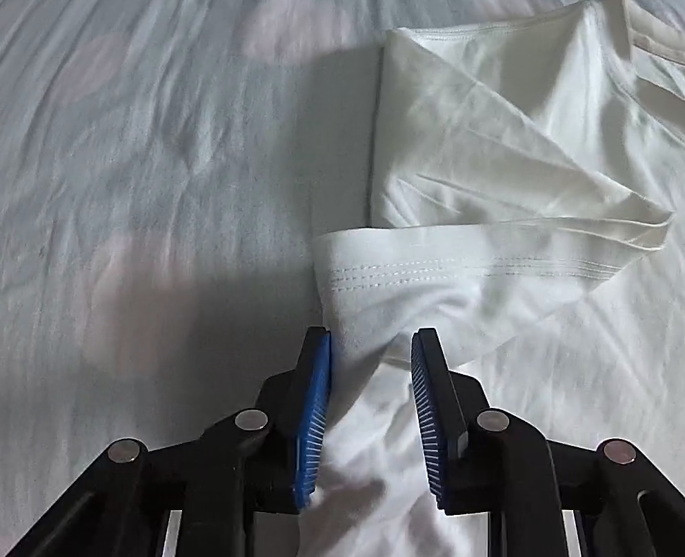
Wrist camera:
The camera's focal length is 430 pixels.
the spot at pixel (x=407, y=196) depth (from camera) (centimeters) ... 17
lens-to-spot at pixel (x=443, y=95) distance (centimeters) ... 17
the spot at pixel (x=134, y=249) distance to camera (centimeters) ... 18
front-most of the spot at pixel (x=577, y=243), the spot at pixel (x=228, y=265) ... spot at pixel (x=577, y=243)
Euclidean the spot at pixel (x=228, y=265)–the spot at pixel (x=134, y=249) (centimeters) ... 5
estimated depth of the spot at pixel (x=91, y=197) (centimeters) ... 20
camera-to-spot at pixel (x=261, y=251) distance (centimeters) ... 18
